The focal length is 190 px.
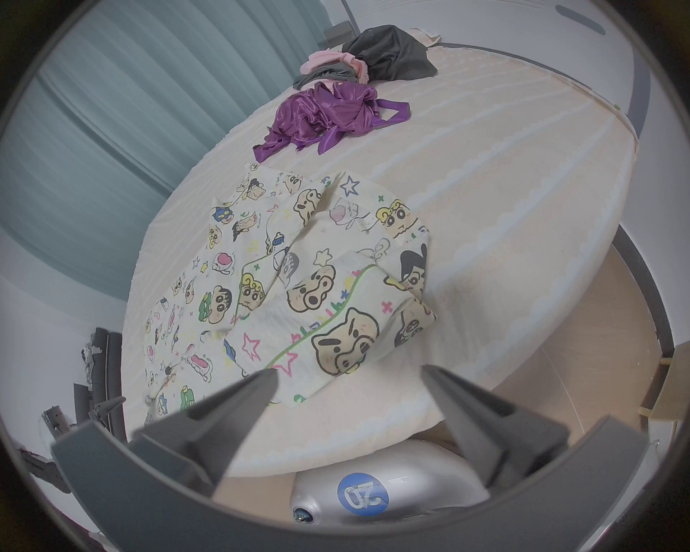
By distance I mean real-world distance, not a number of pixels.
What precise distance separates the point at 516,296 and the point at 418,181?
15.5 centimetres

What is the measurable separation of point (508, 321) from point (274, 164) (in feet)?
1.47

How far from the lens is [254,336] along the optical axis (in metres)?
0.14

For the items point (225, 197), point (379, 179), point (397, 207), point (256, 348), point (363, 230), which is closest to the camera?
point (256, 348)

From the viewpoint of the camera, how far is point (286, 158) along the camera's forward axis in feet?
1.08

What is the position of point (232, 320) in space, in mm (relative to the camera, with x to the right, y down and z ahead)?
(-146, 58, 216)

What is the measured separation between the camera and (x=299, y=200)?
0.22m

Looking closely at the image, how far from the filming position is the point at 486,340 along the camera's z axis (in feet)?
0.39

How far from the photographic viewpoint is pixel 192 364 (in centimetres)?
20.2

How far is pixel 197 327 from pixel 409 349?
31.3cm

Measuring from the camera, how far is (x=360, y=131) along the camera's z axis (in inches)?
10.13

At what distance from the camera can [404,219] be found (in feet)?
0.54

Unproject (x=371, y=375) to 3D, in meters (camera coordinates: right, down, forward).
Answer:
(0.022, 0.079, 0.138)

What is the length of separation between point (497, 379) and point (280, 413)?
0.627 feet

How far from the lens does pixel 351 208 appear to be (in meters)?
0.21

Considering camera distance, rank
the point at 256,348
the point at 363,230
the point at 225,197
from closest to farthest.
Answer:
the point at 256,348
the point at 363,230
the point at 225,197

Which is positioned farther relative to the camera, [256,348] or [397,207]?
[397,207]

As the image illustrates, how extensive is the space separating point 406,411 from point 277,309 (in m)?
0.14

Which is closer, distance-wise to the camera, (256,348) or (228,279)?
(256,348)

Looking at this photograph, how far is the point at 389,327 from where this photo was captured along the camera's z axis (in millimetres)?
129

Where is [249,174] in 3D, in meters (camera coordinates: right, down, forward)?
(-0.210, -0.224, 0.352)

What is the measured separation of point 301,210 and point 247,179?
0.25 metres

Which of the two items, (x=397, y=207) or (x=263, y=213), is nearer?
(x=397, y=207)
